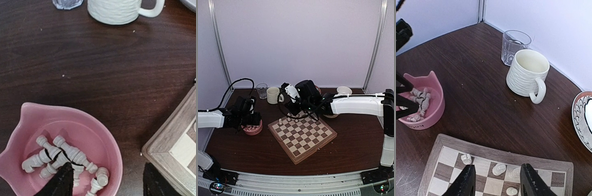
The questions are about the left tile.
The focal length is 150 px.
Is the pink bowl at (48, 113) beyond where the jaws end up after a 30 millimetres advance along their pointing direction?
yes

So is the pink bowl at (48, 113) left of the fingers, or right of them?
left

